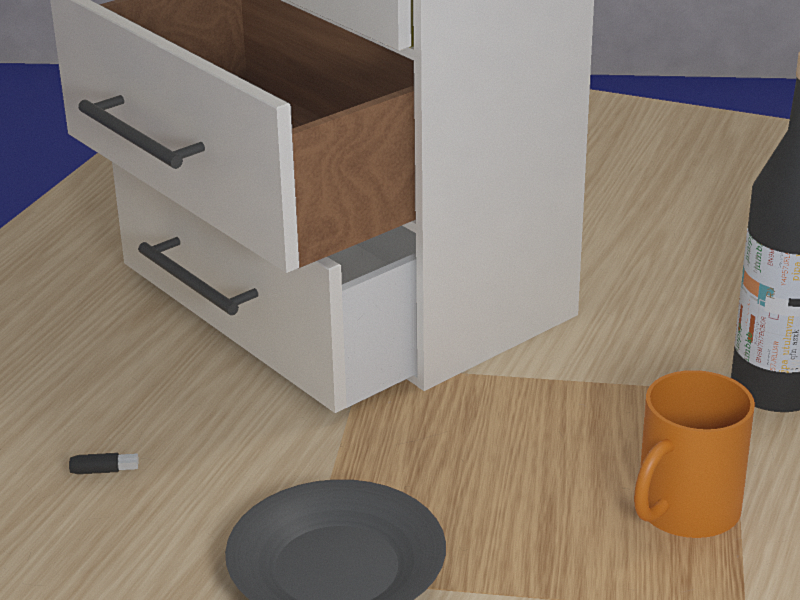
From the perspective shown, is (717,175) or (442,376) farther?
(717,175)

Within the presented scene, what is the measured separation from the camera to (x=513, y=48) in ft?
4.143

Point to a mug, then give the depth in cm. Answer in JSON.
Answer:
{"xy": [693, 461], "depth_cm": 115.5}

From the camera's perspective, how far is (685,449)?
1.152m

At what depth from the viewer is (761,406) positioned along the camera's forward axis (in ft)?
4.364

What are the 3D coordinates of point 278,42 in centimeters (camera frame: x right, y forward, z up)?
(-11.1, 146.1, 23.5)

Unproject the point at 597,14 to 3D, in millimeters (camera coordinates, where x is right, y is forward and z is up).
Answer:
(459, 3725, 663)

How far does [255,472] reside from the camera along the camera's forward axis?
126.8 cm

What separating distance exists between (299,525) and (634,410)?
12.21 inches

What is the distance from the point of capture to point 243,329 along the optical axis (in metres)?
1.389

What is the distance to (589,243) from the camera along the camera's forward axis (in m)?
1.574

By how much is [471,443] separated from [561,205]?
23.0cm

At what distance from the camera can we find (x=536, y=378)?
137.3 centimetres

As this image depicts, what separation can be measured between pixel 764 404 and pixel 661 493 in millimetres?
189

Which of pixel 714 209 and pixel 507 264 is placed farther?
pixel 714 209

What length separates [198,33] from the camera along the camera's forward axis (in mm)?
1469

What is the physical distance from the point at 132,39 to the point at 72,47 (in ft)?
0.362

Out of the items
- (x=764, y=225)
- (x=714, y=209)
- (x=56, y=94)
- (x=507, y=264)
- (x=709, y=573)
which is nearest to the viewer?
(x=709, y=573)
